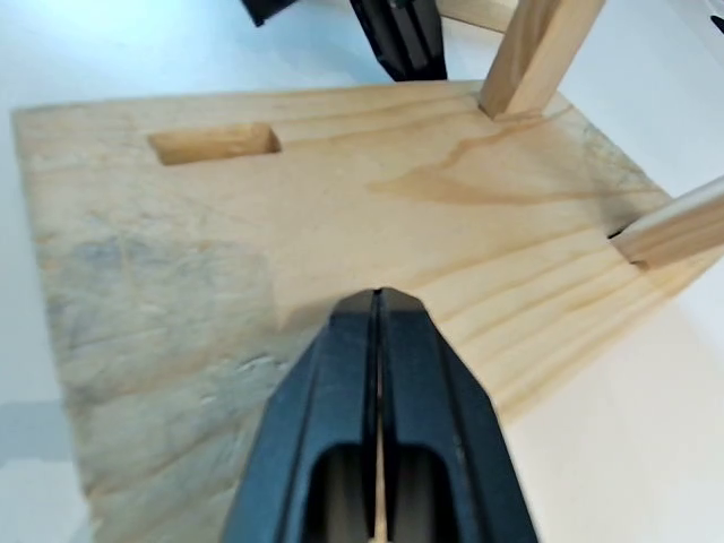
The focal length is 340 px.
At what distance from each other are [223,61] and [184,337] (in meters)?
0.152

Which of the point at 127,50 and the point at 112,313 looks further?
the point at 127,50

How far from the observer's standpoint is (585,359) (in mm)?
120

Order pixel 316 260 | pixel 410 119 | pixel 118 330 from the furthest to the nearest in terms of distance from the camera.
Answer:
1. pixel 410 119
2. pixel 316 260
3. pixel 118 330

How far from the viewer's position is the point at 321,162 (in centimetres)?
12.4

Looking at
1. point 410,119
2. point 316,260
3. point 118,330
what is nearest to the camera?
point 118,330

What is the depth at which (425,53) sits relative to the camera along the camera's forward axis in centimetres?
17.3

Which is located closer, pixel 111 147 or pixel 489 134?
pixel 111 147

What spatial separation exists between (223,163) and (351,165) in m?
0.044

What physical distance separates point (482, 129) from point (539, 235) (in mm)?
63

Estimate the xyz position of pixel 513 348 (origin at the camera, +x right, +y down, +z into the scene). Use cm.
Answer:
(4.8, 2.0, 11.2)

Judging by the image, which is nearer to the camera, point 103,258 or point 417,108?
point 103,258

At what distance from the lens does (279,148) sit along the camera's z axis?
0.405 ft

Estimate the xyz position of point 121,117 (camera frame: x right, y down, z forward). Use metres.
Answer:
(-0.078, -0.054, 0.109)

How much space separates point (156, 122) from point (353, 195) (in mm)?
67

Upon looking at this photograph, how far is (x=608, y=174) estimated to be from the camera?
17.8cm

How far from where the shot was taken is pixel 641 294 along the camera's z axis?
142 mm

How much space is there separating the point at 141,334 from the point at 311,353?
4.6cm

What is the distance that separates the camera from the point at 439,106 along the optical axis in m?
0.168

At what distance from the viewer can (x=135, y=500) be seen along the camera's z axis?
2.78 inches

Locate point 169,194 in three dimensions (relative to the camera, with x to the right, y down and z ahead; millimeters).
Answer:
(-58, -28, 101)

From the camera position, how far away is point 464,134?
6.36 inches

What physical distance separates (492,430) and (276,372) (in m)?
0.051
